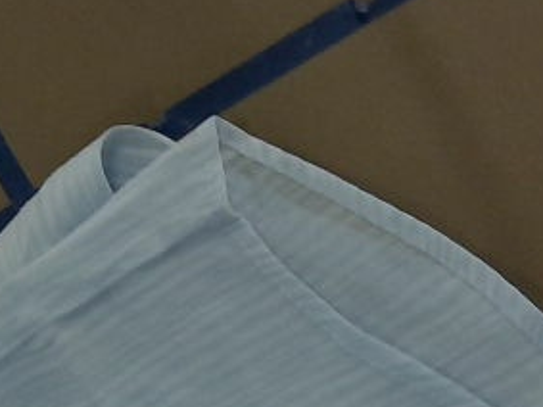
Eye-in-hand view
camera-to-point at (50, 18) distance: 28.3 centimeters
camera-to-point at (129, 160) distance: 28.2 centimeters
camera-to-point at (215, 290) distance: 28.7 centimeters
camera-to-point at (488, 310) distance: 28.0 centimeters
camera-to-point at (93, 315) distance: 29.2 centimeters
